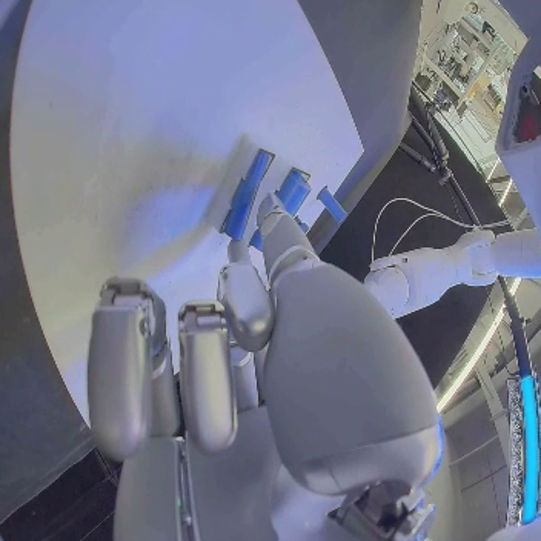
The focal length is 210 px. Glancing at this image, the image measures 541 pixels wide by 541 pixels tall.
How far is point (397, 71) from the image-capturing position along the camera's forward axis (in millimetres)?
190

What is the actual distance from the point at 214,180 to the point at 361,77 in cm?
16.2

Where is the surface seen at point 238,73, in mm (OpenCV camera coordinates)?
(-17, -76, 83)

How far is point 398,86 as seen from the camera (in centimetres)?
22.9

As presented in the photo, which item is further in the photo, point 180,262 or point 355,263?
point 355,263

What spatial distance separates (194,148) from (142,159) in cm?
2.7

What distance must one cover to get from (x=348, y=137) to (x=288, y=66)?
0.156 metres

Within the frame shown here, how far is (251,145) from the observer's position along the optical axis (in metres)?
0.123

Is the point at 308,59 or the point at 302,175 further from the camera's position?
the point at 302,175

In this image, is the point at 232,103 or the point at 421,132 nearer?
the point at 232,103

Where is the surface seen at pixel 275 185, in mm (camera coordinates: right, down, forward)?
(4, -53, 155)

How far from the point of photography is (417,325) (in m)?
0.833

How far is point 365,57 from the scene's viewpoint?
134mm

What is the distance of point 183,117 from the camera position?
0.263 ft

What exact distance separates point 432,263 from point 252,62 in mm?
462

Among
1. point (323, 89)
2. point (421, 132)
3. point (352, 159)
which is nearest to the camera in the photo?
point (323, 89)

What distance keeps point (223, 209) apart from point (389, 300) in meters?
0.354

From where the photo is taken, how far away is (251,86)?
0.306 ft

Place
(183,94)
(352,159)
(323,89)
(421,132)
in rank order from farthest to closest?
(421,132) > (352,159) > (323,89) > (183,94)

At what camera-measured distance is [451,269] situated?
1.167 ft

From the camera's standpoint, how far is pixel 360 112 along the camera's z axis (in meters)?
0.203

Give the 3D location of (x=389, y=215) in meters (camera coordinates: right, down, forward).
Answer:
(0.422, -0.161, 0.653)

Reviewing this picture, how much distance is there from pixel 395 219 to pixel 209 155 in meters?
0.733
